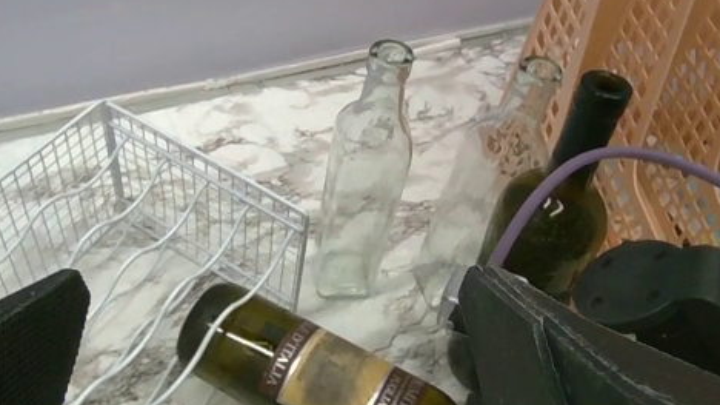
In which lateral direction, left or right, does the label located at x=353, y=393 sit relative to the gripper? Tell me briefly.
Going by the photo, right.
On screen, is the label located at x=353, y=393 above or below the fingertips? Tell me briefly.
The label located at x=353, y=393 appears below the fingertips in the picture.
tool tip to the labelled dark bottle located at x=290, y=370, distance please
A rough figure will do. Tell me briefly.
approx 31 cm
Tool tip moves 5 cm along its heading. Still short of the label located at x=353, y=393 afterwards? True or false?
True
